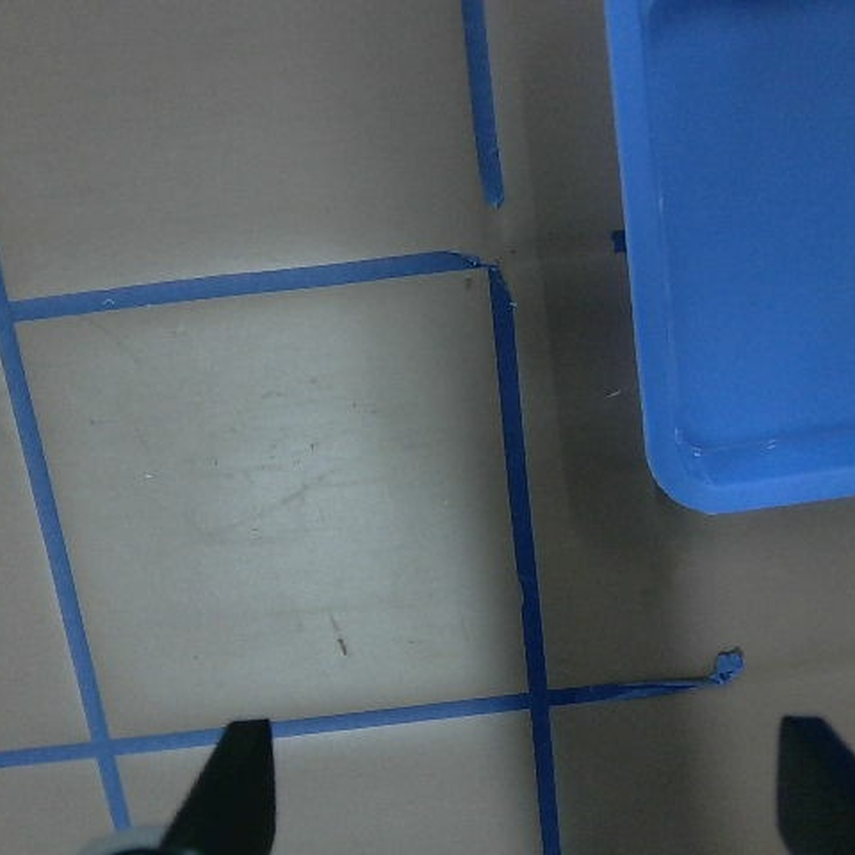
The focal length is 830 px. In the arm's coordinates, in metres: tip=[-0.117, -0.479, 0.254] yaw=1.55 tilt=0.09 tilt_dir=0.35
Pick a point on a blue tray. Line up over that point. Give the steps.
Blue tray: at (788, 125)
Where the gripper would land: (477, 445)
Gap right in the picture ≈ 0.149 m
Gap up in the picture ≈ 0.150 m
Picture right, in the arm's axes = (cos(yaw), sin(yaw)) = (cos(1.55), sin(1.55)) = (0.021, 1.000)
Picture up, in the arm's axes = (-sin(yaw), cos(yaw)) = (-1.000, 0.021)
Move = gap right * picture right + gap up * picture up = 0.149 * (0.021, 1.000) + 0.150 * (-1.000, 0.021) = (-0.147, 0.152) m
New position = tip + move = (-0.117, -0.479) + (-0.147, 0.152) = (-0.264, -0.327) m
Distance to move = sqrt((-0.147)^2 + 0.152^2) = 0.211 m
Lined up before the move (within 0.02 m)? 0.211 >= 0.02, so no
